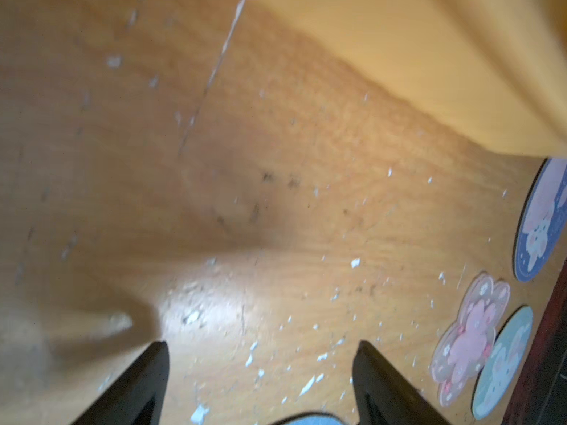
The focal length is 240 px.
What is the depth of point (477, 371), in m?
0.326
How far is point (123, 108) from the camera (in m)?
0.080
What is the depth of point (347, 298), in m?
0.159
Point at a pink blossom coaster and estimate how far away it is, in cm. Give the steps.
Position in the image: (463, 350)
Opposite edges: (439, 395), (501, 281)
Apparent size = √((501 − 439)² + (395 − 281)²) = 130 px
Real size ≈ 14.6 cm
Depth = focal length × real size ÷ apparent size = 240 × 14.6 ÷ 130 = 27.0 cm
